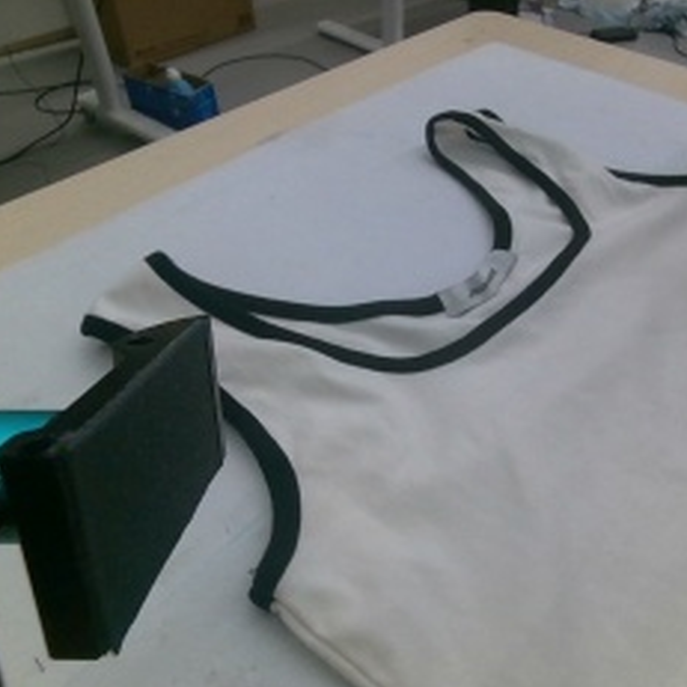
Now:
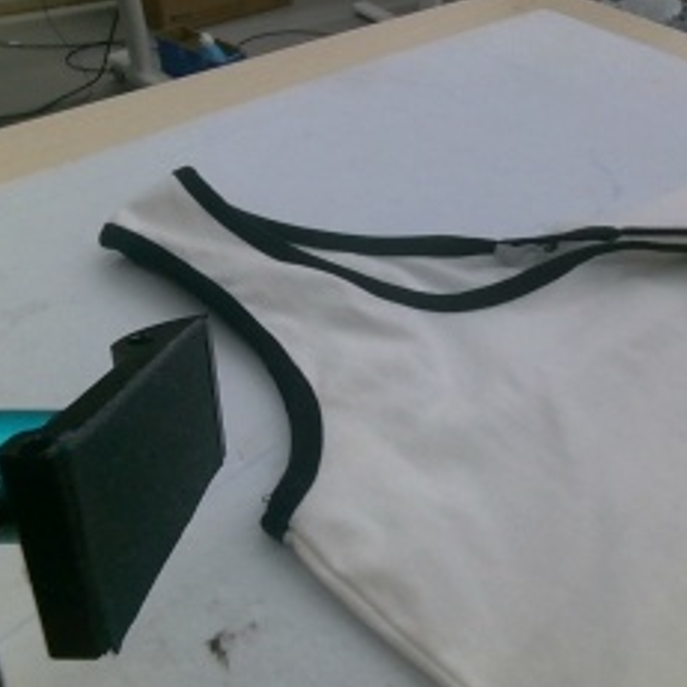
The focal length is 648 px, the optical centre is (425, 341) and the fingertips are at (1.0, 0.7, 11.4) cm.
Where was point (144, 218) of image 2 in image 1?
[121, 306]
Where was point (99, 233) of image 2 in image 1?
[80, 324]
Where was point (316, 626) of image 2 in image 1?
out of view
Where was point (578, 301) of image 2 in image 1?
[530, 349]
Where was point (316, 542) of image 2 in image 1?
[300, 610]
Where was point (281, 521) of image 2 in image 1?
[266, 594]
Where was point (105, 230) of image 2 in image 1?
[85, 321]
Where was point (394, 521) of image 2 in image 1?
[369, 583]
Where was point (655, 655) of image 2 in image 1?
[610, 686]
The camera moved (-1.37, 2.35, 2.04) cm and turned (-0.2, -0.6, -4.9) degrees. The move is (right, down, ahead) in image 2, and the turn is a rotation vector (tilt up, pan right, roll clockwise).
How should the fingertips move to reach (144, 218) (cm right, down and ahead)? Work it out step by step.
Match in image 1: (121, 306)
Lens distortion: small
Corrected for the turn = (121, 306) rotated by (0.2, 0.6, 4.9) degrees = (133, 278)
Disparity in y = 278 − 218 = 60 px
Pixels from centre = 278 − 341 = -63 px
Depth = (focal length × move down − pixels from centre × move ahead) ÷ disparity = (648 × 2.35 − (-63) × 2.04) ÷ 60 = (1522.8 − (-128.52)) ÷ 60 = 1651.32 ÷ 60 = 27.5 cm
Right of the camera = (x − centre x) × depth ÷ focal length = (144 − 425) × 27.5 ÷ 648 = -11.9 cm
Down from the camera = (y − centre y) × depth ÷ focal length = (218 − 341) × 27.5 ÷ 648 = -5.2 cm
From the fingertips = (right, down, depth) − fingertips = (-11.9, -5.2, 27.5) − (1.0, 0.7, 11.4) = (-12.9, -5.9, 16.1) cm
Would the fingertips close on that exact spot? no
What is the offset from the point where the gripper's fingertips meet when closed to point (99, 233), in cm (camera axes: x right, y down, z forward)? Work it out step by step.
Match in image 1: (80, 324)
Lens distortion: small
Corrected for the turn = (80, 324) rotated by (0.2, 0.6, 4.9) degrees = (91, 293)
Disparity in y = 293 − 233 = 60 px
Pixels from centre = 293 − 341 = -48 px
Depth = (focal length × move down − pixels from centre × move ahead) ÷ disparity = (648 × 2.35 − (-48) × 2.04) ÷ 60 = (1522.8 − (-97.92)) ÷ 60 = 1620.72 ÷ 60 = 27.0 cm
Right of the camera ≈ -13.7 cm
Down from the camera ≈ -4.6 cm
From the fingertips = (right, down, depth) − fingertips = (-13.7, -4.6, 27.0) − (1.0, 0.7, 11.4) = (-14.7, -5.3, 15.6) cm
Would the fingertips close on that exact spot? no
